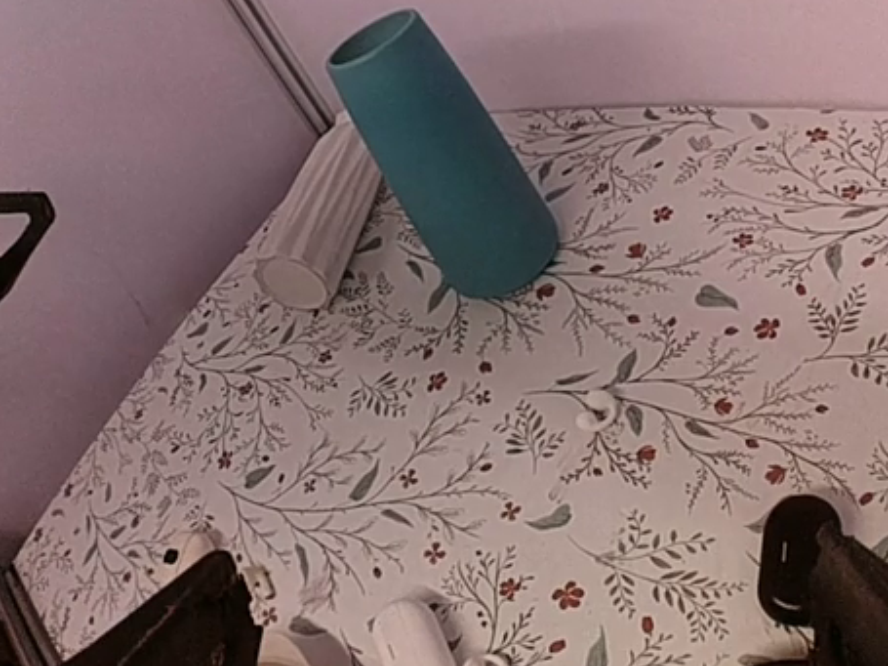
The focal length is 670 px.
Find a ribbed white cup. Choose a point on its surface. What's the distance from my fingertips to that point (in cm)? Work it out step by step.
Where the fingertips would meet: pixel (530, 590), depth ~ 9.3 cm
Ribbed white cup: pixel (315, 235), depth ~ 57.6 cm
Forward = object depth - fingertip depth = 57.6 - 9.3 = 48.3 cm
Right of the fingertips ~ -18.6 cm
Down from the fingertips ~ -6.6 cm
Straight-line distance = sqrt(forward**2 + right**2 + down**2) = sqrt(48.3**2 + (-18.6)**2 + (-6.6)**2) = 52.2 cm
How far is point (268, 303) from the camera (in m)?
0.649
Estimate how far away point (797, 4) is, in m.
0.467
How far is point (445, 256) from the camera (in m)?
0.490
